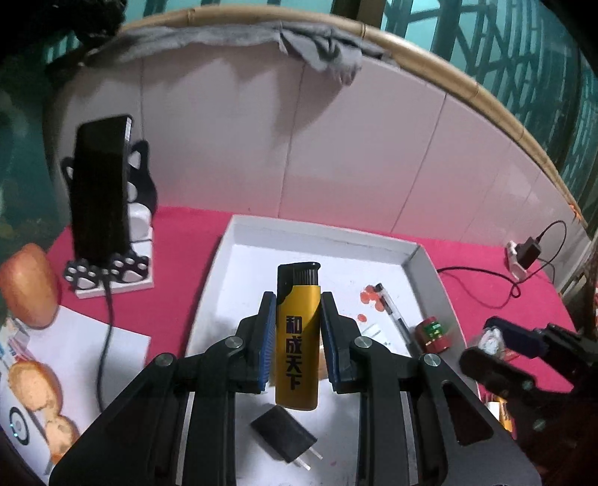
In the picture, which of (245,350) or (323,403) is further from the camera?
(323,403)

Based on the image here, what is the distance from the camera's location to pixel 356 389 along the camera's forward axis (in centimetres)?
6.7

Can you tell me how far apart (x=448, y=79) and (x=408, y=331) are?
36.0 cm

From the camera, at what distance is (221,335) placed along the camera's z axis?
0.189 metres

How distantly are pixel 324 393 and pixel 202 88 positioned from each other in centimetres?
33.3

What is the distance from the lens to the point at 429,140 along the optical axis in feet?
0.864

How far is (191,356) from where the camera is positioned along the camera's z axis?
74 millimetres

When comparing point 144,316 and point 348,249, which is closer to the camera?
point 144,316

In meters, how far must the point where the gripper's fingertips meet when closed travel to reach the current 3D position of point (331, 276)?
0.144

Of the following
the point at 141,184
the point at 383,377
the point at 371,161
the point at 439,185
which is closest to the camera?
the point at 383,377

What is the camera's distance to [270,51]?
183 mm

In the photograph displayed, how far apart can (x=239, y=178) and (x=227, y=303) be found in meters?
0.162

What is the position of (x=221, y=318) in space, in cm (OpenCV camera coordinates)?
(-7.1, 6.9, 20.2)

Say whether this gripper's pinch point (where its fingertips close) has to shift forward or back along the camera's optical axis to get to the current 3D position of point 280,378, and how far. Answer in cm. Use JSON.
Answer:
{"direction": "back", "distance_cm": 2.8}

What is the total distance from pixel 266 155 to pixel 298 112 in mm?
67

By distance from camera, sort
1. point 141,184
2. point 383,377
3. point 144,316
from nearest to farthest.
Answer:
point 383,377, point 144,316, point 141,184

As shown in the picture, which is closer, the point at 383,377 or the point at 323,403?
the point at 383,377

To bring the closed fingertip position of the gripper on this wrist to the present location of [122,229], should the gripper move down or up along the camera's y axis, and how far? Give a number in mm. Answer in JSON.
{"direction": "up", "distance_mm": 50}

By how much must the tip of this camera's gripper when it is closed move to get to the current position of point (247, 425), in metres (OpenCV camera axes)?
(-0.037, 0.103, 0.004)

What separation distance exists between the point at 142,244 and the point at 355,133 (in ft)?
0.956

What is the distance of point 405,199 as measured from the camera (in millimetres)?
331

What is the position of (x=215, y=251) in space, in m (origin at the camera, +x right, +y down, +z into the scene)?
(-0.095, 0.007, 0.262)

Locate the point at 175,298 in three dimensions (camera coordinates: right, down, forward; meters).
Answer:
(-0.121, 0.053, 0.205)

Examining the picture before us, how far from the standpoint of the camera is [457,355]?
0.179 m

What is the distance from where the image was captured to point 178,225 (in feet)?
0.913

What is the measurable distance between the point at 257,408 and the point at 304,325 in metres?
0.103

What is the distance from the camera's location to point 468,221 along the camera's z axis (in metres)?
0.371
